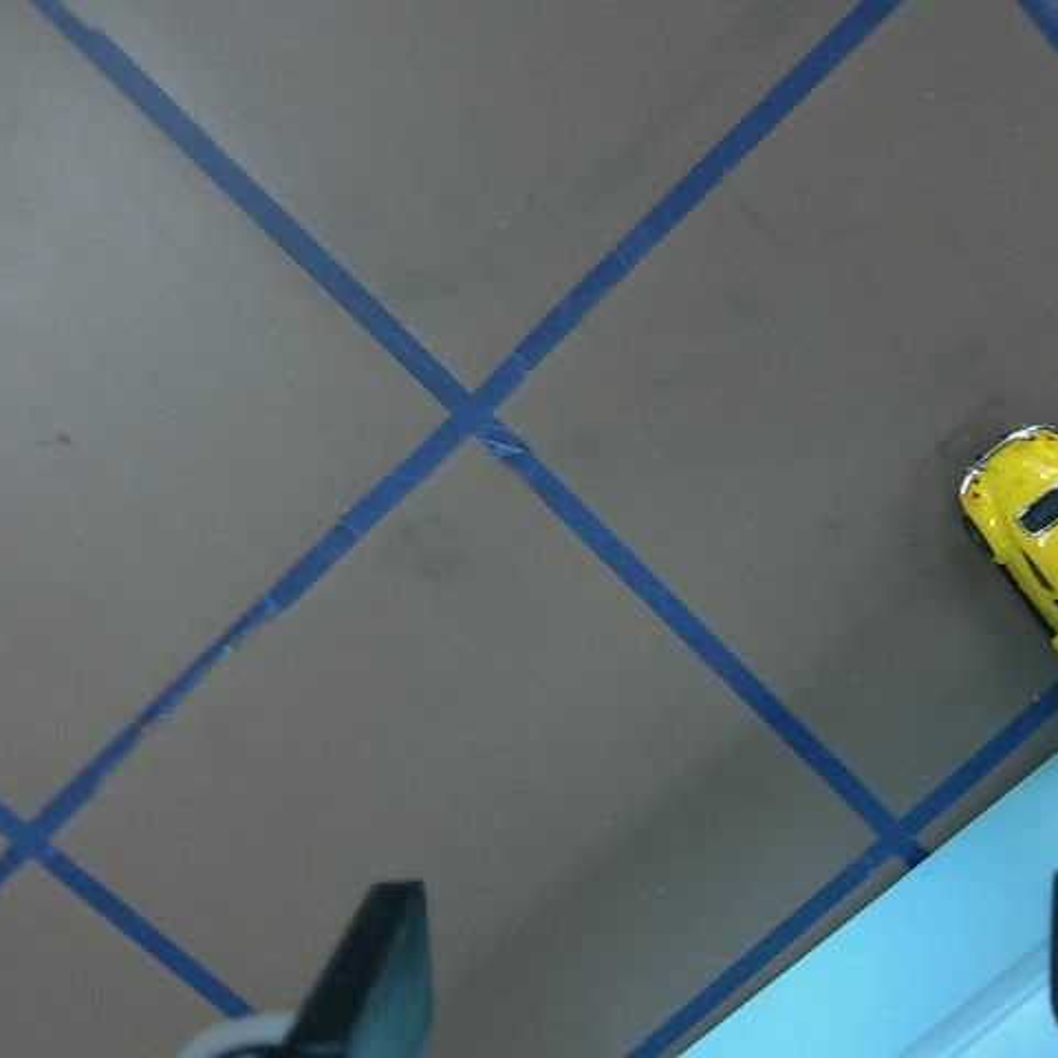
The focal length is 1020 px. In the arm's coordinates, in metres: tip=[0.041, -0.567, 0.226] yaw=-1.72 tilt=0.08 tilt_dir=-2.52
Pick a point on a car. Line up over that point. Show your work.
Car: pixel (1037, 505)
Where the gripper would land: (656, 593)
Error right in the picture ~ 0.131 m
Error up in the picture ~ 0.034 m
Picture right, in the arm's axes = (cos(yaw), sin(yaw)) = (cos(-1.72), sin(-1.72)) = (-0.149, -0.989)
Picture up, in the arm's axes = (-sin(yaw), cos(yaw)) = (0.989, -0.149)
Move = error right * picture right + error up * picture up = 0.131 * (-0.149, -0.989) + 0.034 * (0.989, -0.149) = (0.014, -0.135) m
Target = tip + move = (0.041, -0.567) + (0.014, -0.135) = (0.055, -0.702) m
Length of the move = sqrt(0.014**2 + (-0.135)**2) = 0.136 m
Already lined up (within 0.02 m)? 0.136 >= 0.02, so no
